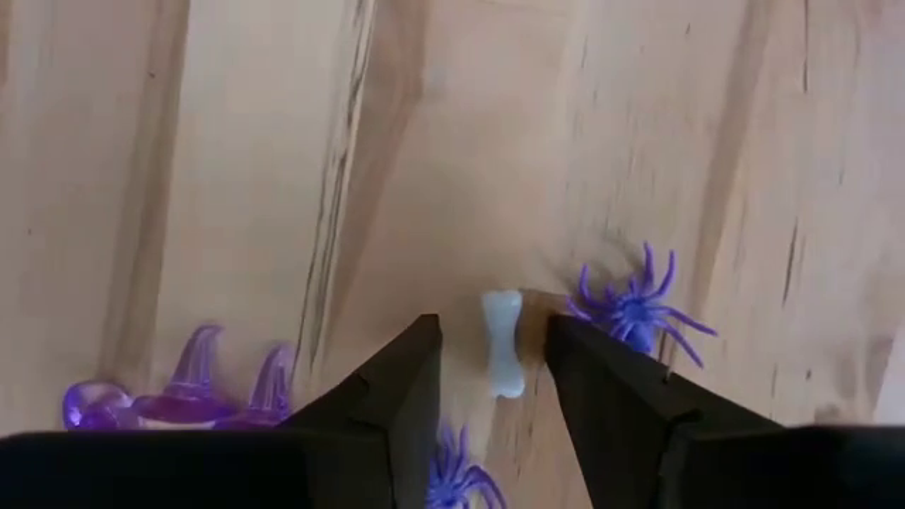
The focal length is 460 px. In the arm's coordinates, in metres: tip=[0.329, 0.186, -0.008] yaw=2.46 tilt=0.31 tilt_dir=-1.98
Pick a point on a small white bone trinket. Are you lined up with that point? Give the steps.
Small white bone trinket: at (501, 344)
Going straight down, the gripper lands at: (505, 331)
Offset right in the image ≈ -0.001 m
Offset up in the image ≈ -0.002 m
Image right, in the arm's axes = (cos(yaw), sin(yaw)) = (cos(2.46), sin(2.46)) = (-0.777, 0.630)
Image up, in the arm's axes = (-sin(yaw), cos(yaw)) = (-0.630, -0.777)
Move = offset right × image right + offset up × image up = -0.001 × (-0.777, 0.630) + (-0.002) × (-0.630, -0.777) = (0.002, 0.001) m
New position = tip + move = (0.329, 0.186) + (0.002, 0.001) = (0.331, 0.187) m
Distance to move = √(0.002² + 0.001²) = 0.002 m
Lined up (within 0.02 m)? 0.002 < 0.02, so yes
